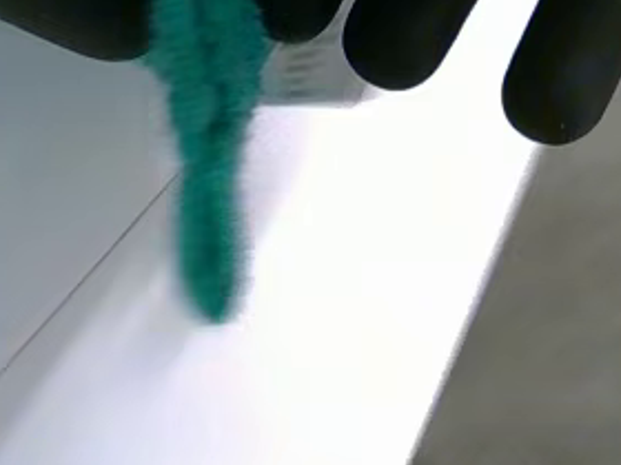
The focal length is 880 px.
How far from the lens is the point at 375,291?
0.341m

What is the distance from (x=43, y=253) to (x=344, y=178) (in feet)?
0.410

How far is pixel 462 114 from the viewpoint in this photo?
0.398m

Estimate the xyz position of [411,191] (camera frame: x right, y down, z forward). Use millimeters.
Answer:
(41, -18, 364)

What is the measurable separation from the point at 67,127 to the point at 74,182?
0.017 metres

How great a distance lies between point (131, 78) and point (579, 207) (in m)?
0.684

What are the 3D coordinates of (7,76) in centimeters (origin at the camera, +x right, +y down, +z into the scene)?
(-8.9, -4.6, 25.1)

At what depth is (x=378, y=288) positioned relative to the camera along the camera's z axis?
0.342 metres

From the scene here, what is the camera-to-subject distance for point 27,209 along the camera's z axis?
0.250m

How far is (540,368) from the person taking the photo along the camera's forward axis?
3.522 feet

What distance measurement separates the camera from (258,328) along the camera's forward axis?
11.91 inches

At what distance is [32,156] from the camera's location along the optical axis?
253 mm

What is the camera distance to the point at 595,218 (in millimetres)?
879

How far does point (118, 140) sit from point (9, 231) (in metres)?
0.046

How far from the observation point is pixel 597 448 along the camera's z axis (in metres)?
1.116

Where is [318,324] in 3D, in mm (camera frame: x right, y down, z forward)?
(3, 32, 320)
